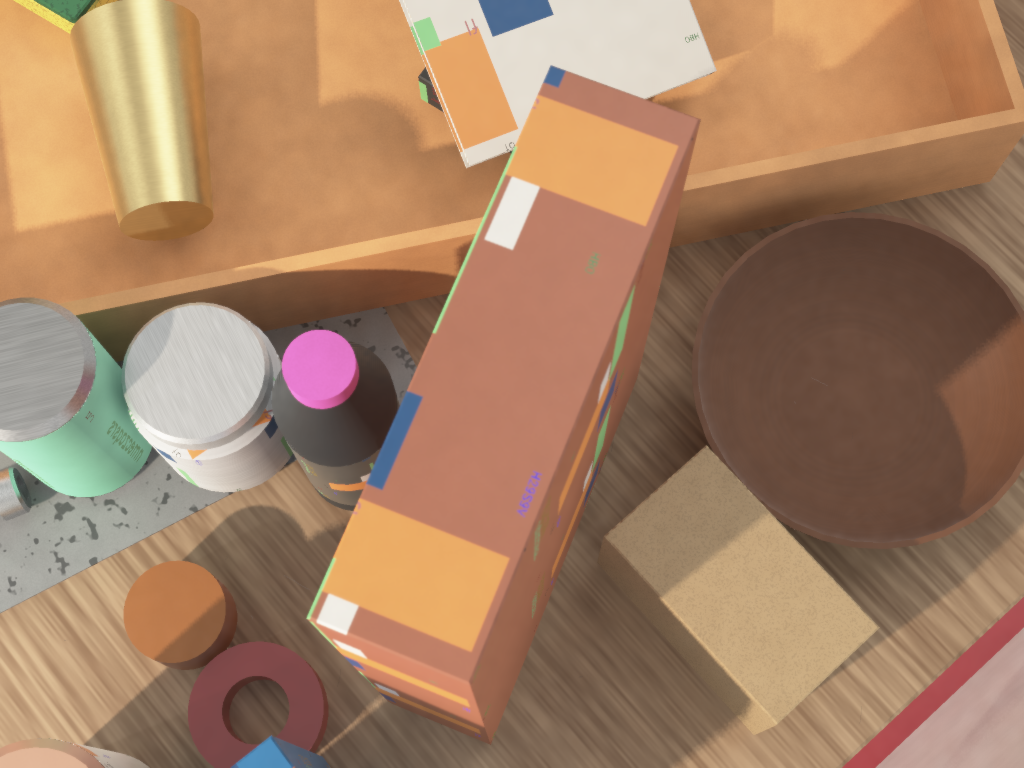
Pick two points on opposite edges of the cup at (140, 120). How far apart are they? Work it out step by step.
Actual size ≈ 5.7 cm
Opposite edges: (92, 124), (206, 115)
Apparent size = √((206 − 92)² + (124 − 115)²) = 114 px
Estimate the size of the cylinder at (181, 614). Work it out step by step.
Actual size ≈ 5.4 cm
Opposite edges: (130, 589), (231, 640)
Apparent size = √((231 − 130)² + (640 − 589)²) = 113 px
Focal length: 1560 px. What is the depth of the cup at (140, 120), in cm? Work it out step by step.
Distance from the camera = focal length × actual size / apparent size = 1560 × 5.7 / 114 = 78.0 cm
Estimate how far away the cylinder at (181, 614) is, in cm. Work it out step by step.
Distance from the camera = focal length × actual size / apparent size = 1560 × 5.4 / 113 = 74.5 cm
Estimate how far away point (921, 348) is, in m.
0.801
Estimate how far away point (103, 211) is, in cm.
82.6
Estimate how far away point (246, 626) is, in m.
0.769
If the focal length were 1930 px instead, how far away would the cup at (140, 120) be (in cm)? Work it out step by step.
Distance from the camera = focal length × actual size / apparent size = 1930 × 5.7 / 114 = 96.5 cm
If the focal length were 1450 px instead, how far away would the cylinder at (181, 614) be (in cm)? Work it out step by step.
Distance from the camera = focal length × actual size / apparent size = 1450 × 5.4 / 113 = 69.3 cm
